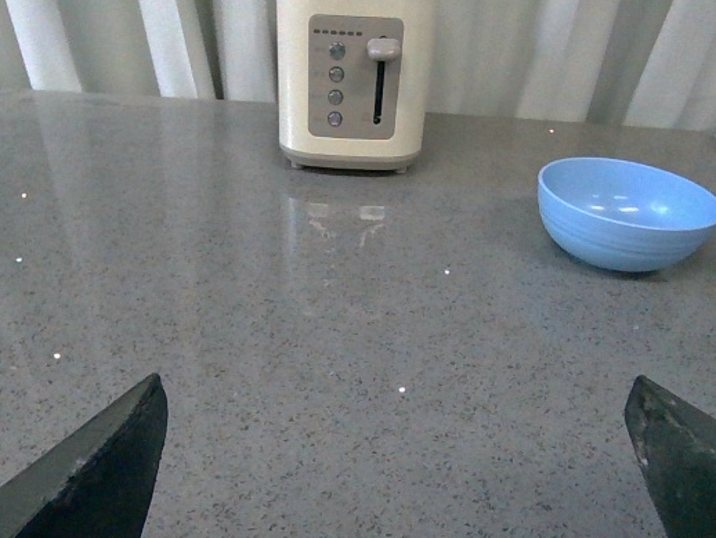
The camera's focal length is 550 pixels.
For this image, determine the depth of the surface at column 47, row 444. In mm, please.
260 mm
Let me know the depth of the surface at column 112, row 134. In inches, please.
26.1 in
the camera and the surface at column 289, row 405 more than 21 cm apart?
yes
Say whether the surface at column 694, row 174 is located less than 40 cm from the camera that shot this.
no
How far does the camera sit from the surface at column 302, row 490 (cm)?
24.7 cm
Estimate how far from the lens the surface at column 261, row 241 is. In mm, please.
456 mm
